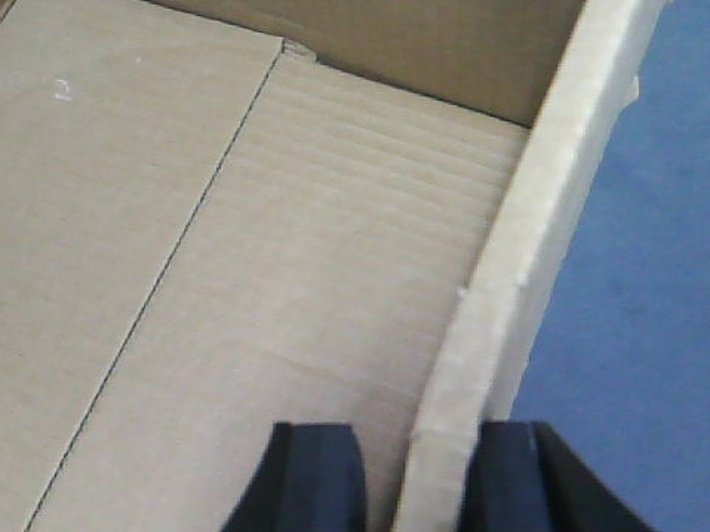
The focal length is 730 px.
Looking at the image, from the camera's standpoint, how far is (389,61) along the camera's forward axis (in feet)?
1.084

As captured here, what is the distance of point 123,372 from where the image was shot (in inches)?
11.69

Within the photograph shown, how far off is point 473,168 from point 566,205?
21.2cm

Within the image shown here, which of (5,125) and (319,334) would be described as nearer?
(319,334)

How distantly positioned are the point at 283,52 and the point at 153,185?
0.292 feet

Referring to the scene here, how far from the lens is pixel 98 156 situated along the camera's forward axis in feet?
1.082

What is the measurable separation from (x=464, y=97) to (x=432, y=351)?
118mm

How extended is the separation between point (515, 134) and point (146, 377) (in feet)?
0.645

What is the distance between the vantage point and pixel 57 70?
1.188ft

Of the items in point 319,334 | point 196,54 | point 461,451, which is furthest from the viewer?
point 196,54

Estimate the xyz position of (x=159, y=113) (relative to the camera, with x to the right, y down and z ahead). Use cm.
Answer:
(-8.7, -6.8, 33.4)

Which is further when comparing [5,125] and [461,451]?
[5,125]

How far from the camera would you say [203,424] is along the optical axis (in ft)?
0.936

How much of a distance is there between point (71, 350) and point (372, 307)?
124 mm

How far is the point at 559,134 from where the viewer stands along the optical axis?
0.111 meters

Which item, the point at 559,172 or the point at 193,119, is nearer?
the point at 559,172

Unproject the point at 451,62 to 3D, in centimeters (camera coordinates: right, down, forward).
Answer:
(4.1, -8.7, 31.4)

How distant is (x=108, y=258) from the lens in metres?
0.314

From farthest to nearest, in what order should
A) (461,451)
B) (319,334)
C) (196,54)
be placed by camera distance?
1. (196,54)
2. (319,334)
3. (461,451)

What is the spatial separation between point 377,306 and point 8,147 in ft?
0.633

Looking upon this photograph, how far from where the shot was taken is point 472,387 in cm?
10.2

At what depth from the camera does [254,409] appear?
27.9cm

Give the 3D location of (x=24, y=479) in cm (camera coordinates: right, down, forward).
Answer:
(-12.7, 8.3, 29.3)
